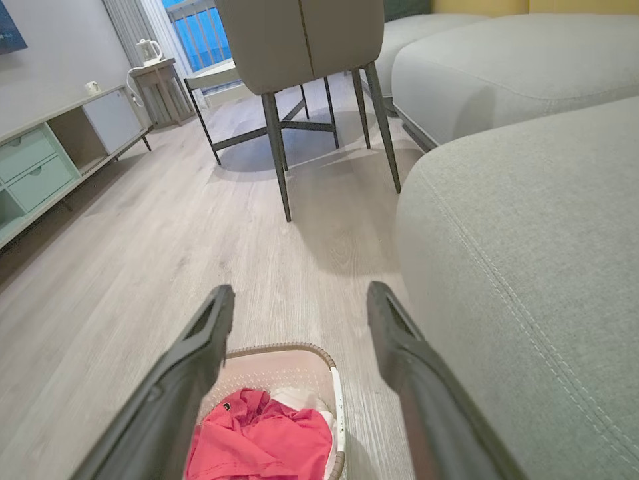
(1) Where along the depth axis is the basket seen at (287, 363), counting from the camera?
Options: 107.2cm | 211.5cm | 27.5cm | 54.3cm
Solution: 54.3cm
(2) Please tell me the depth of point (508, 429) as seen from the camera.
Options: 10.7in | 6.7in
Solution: 10.7in
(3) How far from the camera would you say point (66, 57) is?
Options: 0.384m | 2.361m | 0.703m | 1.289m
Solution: 2.361m
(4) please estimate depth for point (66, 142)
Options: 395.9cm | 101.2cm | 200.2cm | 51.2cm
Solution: 200.2cm
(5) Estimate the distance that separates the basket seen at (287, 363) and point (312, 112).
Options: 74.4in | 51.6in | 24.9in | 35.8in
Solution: 74.4in
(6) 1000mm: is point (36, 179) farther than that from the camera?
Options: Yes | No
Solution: Yes
